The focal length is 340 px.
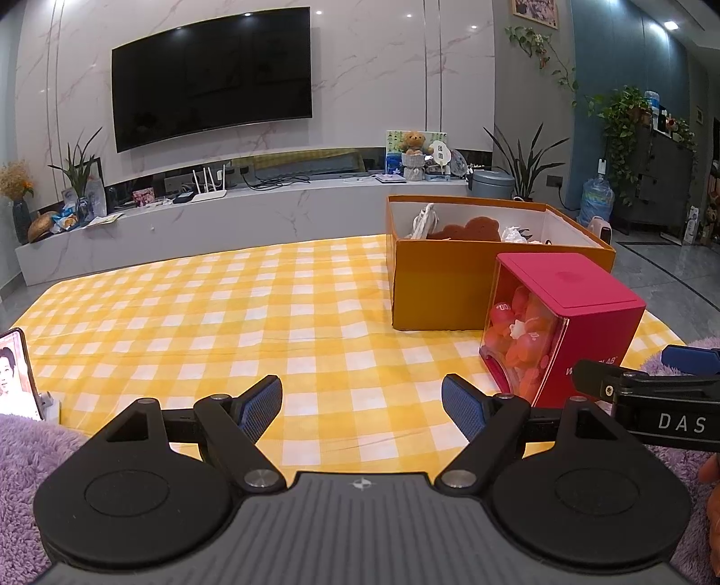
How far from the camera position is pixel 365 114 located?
1.692 m

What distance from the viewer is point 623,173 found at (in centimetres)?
184.4

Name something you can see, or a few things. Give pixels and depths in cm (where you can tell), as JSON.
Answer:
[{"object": "white pouch", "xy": [423, 221], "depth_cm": 39.6}, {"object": "phone", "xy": [16, 376]}, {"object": "brown plush", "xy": [468, 228], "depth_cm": 47.3}, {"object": "yellow checked cloth", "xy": [203, 324], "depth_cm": 40.0}]

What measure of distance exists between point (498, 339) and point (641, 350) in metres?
0.235

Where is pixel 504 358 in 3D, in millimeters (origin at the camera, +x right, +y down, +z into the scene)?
(137, 54, 298)

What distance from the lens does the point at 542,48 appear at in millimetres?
1535

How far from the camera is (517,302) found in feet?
0.961

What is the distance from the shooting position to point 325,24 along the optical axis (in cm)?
137.9

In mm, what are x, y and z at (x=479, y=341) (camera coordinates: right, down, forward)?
(134, 46, 364)

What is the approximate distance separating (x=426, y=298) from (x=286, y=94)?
1.613 metres

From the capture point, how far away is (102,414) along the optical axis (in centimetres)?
25.4

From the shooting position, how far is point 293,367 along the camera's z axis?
331mm

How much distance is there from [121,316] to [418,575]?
0.534 metres

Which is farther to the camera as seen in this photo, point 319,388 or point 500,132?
point 500,132

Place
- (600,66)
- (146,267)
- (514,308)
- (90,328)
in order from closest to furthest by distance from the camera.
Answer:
1. (514,308)
2. (90,328)
3. (146,267)
4. (600,66)

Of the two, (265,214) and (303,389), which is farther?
(265,214)

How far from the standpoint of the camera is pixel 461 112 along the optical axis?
69.03 inches

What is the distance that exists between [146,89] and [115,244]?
90.2 cm
